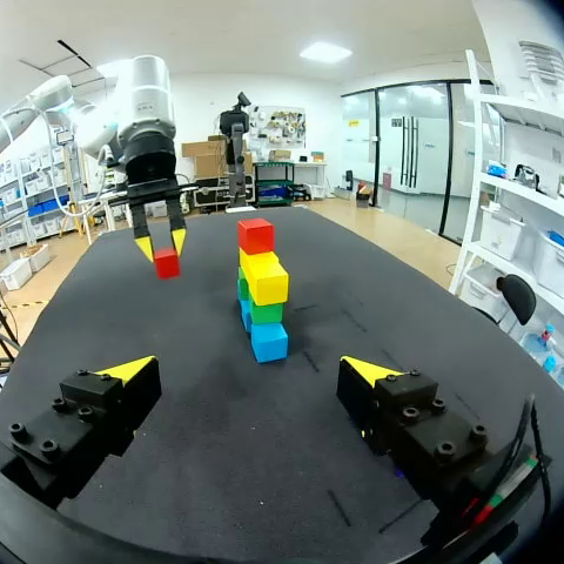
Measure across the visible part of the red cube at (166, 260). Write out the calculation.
Actual size ≈ 4.0 cm
Edges: (166, 248), (166, 279)
Size in the image = 279 − 248 = 31 px
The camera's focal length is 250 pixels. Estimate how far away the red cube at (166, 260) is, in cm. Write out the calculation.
Distance from the camera = focal length × actual size / size in the image = 250 × 4.0 / 31 = 32.3 cm
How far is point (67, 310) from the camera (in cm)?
31.0
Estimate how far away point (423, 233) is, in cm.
290.9
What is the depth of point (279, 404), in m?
0.194
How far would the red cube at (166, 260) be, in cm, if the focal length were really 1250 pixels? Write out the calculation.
Distance from the camera = focal length × actual size / size in the image = 1250 × 4.0 / 31 = 161.3 cm
